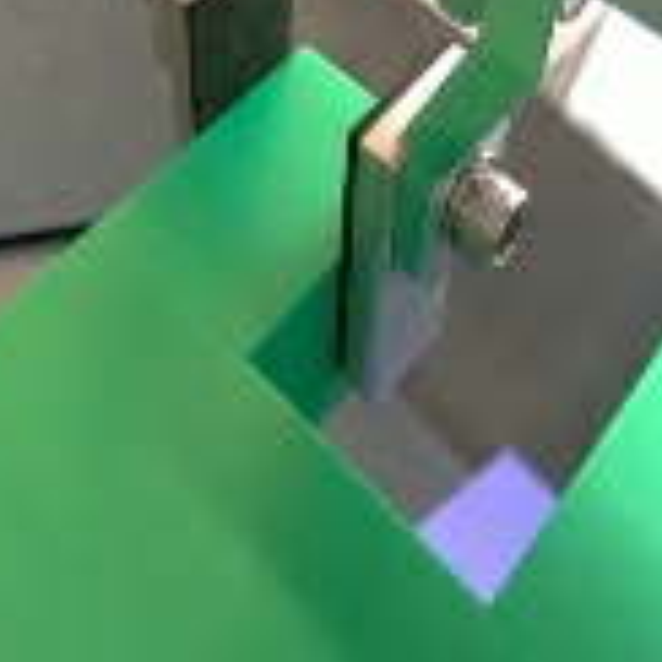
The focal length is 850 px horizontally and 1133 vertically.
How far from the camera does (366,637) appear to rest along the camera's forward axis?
0.100 m

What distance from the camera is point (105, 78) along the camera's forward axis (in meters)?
0.493

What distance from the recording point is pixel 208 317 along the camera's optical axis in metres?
0.122

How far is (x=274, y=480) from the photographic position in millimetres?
110

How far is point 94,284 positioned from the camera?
0.403 ft

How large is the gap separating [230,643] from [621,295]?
404 mm

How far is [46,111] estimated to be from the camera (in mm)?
454

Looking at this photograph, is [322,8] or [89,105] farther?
[322,8]

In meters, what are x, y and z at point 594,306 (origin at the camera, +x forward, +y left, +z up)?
(0.471, -0.141, 0.009)

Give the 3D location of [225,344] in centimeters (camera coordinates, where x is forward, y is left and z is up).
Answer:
(11.9, 1.5, -0.2)

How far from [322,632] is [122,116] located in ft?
1.430

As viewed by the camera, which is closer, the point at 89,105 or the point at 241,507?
the point at 241,507

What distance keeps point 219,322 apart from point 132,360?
0.013m

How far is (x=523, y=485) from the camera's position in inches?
15.33

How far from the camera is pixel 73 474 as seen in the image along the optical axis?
0.355ft

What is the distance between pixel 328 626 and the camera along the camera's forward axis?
0.100 metres

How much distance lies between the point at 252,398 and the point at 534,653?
0.144ft

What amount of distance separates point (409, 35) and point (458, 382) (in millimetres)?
156

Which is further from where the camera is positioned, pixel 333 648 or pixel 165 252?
pixel 165 252

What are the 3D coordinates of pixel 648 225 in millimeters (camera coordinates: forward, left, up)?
(460, -164, 40)

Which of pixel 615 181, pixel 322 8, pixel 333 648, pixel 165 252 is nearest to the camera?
pixel 333 648

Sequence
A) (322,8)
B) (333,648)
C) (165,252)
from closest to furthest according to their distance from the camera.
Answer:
(333,648) < (165,252) < (322,8)
